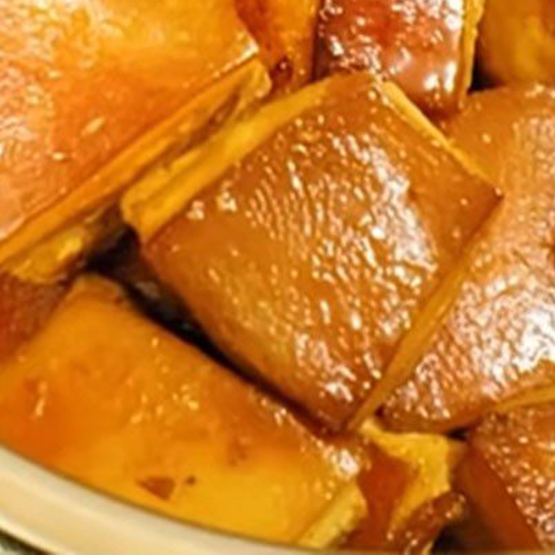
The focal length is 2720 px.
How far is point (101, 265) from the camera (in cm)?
45.5
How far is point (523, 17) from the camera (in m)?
0.472
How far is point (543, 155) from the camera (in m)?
0.458
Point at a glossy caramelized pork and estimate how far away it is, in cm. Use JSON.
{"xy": [163, 427], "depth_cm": 40.6}
